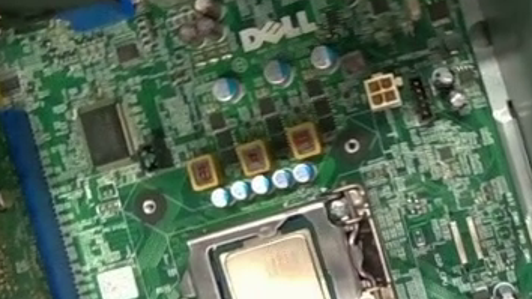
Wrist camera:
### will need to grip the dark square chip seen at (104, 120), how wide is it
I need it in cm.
1.5 cm

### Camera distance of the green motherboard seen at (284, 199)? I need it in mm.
208 mm

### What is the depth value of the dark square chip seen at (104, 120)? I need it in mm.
210 mm

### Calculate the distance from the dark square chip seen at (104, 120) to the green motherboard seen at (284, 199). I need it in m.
0.070 m

